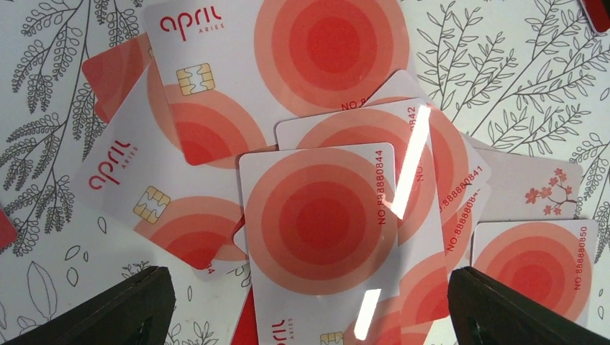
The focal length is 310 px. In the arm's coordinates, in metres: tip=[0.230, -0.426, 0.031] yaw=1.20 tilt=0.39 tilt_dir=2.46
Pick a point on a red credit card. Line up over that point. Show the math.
Red credit card: at (7, 228)
Where the gripper would land: (306, 263)
Offset right in the picture ≈ -0.101 m
Offset up in the picture ≈ 0.017 m
Picture right, in the arm's axes = (cos(yaw), sin(yaw)) = (cos(1.20), sin(1.20)) = (0.362, 0.932)
Picture up, in the arm's axes = (-sin(yaw), cos(yaw)) = (-0.932, 0.362)
Move = offset right × picture right + offset up × picture up = -0.101 × (0.362, 0.932) + 0.017 × (-0.932, 0.362) = (-0.052, -0.088) m
Goal = tip + move = (0.230, -0.426) + (-0.052, -0.088) = (0.178, -0.514) m
Distance to move = √((-0.052)² + (-0.088)²) = 0.102 m
Lined up before the move (within 0.02 m)? 0.102 ≥ 0.02, so no
